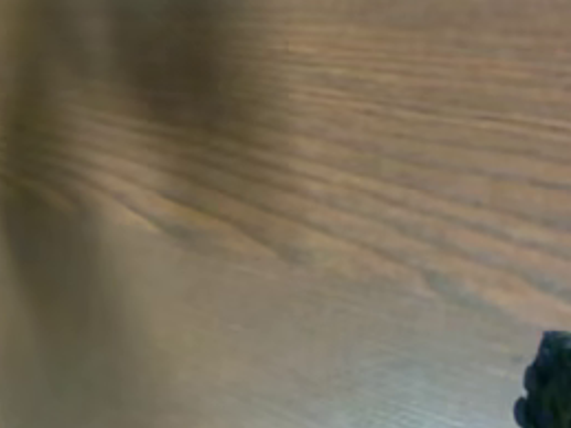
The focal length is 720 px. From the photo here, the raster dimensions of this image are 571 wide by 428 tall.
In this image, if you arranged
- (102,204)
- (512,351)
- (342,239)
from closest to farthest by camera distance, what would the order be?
(512,351) → (342,239) → (102,204)

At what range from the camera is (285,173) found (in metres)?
0.41

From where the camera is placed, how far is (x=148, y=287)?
1.473 ft

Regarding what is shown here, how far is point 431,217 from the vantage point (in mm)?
374

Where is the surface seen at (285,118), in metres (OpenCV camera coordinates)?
(-0.001, -0.056, 0.418)

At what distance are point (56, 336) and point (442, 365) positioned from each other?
25.8 centimetres

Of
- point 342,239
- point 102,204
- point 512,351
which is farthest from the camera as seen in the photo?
point 102,204

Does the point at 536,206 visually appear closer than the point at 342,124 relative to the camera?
Yes

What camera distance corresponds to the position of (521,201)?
0.36 metres

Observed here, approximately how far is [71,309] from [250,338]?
5.55 inches

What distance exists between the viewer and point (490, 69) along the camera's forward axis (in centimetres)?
36.9

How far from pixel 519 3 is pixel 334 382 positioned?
20.9 cm

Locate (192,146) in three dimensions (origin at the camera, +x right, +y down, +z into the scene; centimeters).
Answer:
(-5.9, -4.2, 44.6)

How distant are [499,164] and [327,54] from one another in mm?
112

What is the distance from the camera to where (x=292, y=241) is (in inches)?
16.03

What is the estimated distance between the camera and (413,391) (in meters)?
0.37

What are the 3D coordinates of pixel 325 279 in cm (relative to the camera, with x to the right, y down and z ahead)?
(1.9, 3.4, 39.6)

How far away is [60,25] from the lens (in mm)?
519

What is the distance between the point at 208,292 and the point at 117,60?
0.18 metres

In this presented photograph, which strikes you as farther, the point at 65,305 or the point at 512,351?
the point at 65,305

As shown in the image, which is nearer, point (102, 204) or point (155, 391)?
point (155, 391)

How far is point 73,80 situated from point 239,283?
206 mm

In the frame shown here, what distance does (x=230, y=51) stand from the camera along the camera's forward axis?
443mm
